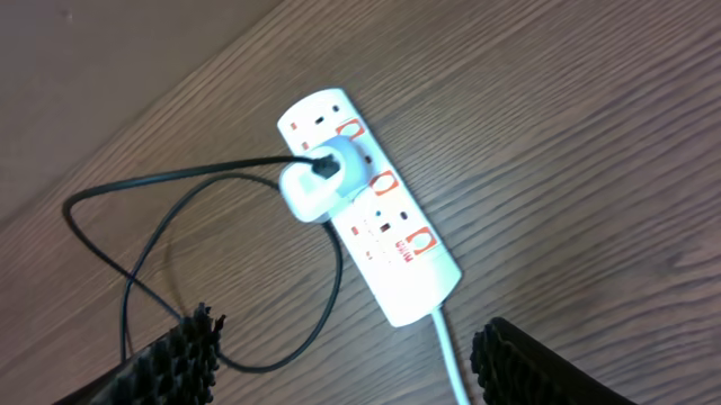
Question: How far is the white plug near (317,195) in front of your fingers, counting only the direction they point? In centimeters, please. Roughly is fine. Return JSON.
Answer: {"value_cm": 18}

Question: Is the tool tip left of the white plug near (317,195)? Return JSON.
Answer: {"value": false}

